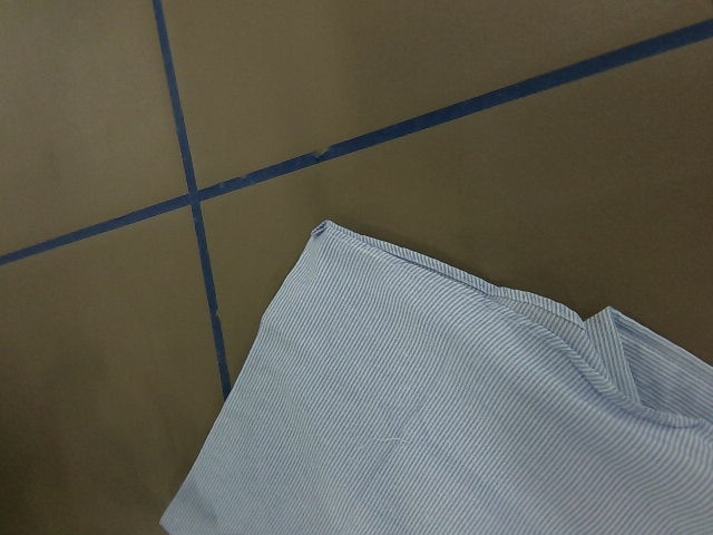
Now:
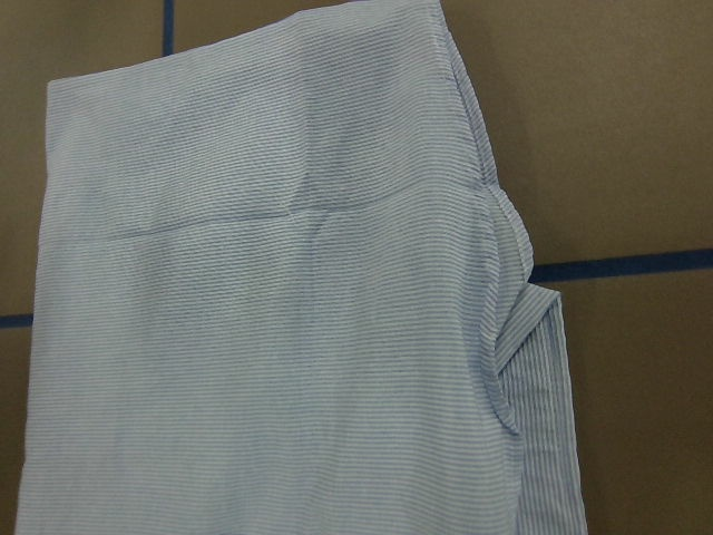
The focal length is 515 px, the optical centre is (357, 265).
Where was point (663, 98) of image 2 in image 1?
out of view
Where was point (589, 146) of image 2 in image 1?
out of view
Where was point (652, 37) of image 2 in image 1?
out of view
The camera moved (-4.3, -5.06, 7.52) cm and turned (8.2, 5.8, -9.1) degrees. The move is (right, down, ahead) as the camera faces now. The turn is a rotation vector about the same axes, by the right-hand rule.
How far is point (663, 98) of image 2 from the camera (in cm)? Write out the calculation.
Match in image 1: out of view, so can't triangulate
Depth by eye ≈ 27.7 cm
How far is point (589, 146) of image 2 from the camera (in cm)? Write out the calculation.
Match in image 1: out of view, so can't triangulate
Depth by eye ≈ 28.4 cm
